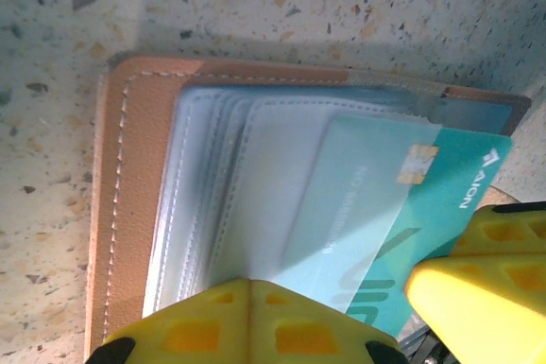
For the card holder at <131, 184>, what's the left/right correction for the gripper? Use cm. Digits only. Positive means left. 2.1
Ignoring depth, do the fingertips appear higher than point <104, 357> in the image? yes
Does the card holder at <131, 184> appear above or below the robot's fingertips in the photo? above
